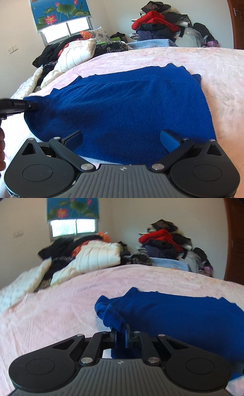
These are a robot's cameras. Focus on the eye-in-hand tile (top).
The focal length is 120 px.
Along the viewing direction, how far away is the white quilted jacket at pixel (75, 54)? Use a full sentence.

The depth of the white quilted jacket at pixel (75, 54) is 72.0 centimetres.

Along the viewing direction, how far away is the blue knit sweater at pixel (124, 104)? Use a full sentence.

The depth of the blue knit sweater at pixel (124, 104) is 19.9 centimetres.

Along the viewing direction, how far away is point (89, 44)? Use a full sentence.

The depth of point (89, 44) is 74.6 centimetres.

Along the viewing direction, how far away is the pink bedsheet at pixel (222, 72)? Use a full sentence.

The depth of the pink bedsheet at pixel (222, 72) is 22.2 centimetres.

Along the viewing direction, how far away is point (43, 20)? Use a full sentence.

The depth of point (43, 20) is 148.0 centimetres.

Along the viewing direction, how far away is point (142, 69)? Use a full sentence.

The depth of point (142, 69) is 32.3 centimetres.

